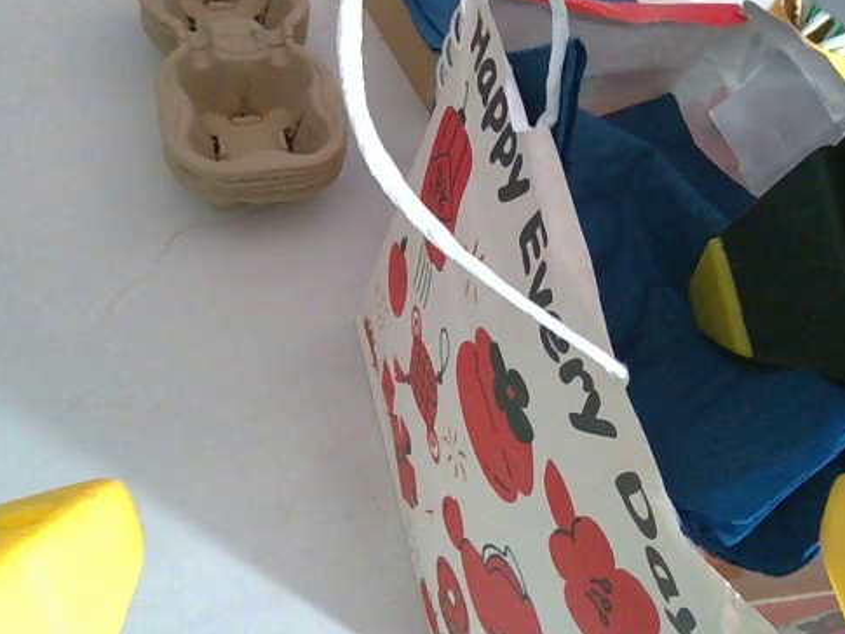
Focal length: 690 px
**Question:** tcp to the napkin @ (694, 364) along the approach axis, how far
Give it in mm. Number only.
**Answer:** 97

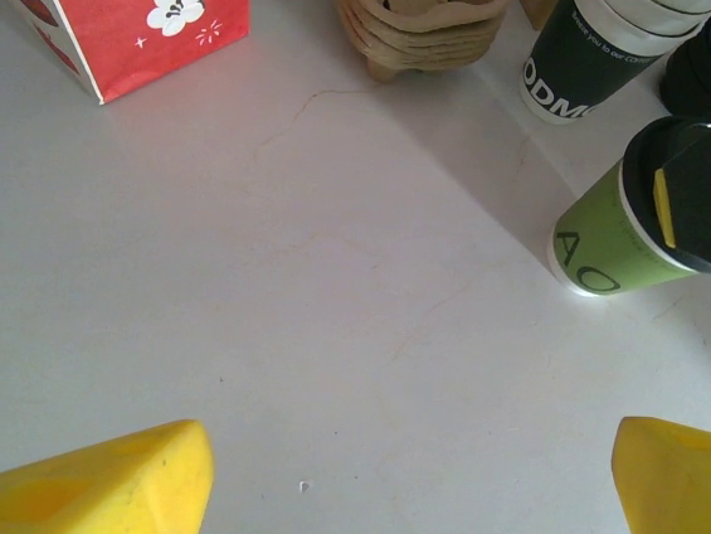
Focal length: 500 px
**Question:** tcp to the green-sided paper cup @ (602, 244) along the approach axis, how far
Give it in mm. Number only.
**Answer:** 185

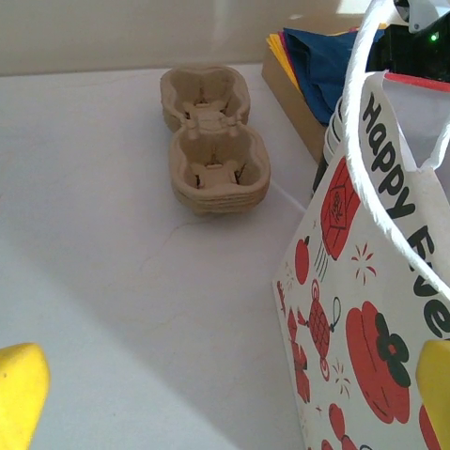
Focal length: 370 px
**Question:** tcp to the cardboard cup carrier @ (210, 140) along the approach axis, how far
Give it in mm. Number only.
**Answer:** 350

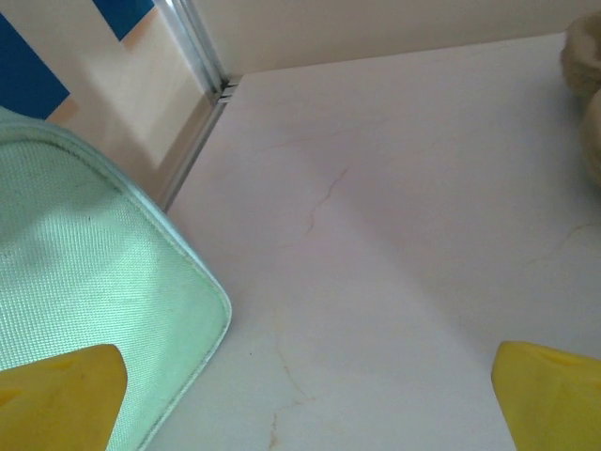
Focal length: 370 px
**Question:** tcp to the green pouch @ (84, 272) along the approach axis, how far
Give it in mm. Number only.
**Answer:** 85

